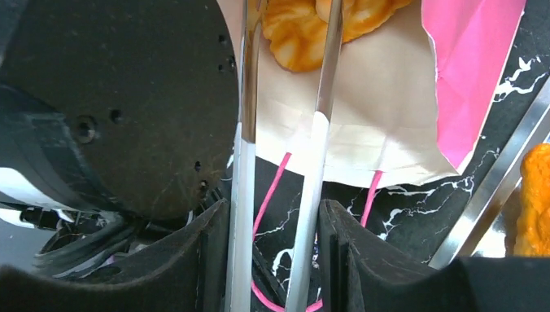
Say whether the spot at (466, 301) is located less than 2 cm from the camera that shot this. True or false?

False

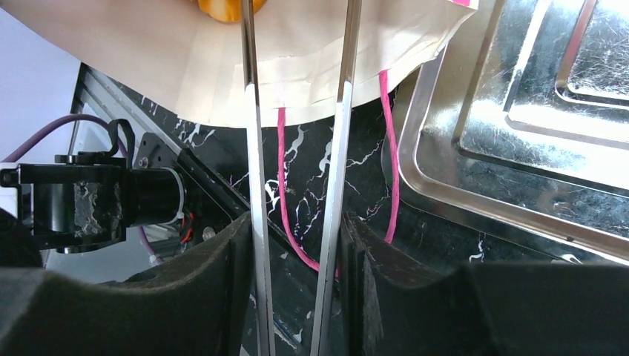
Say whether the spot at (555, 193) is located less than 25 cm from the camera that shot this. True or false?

True

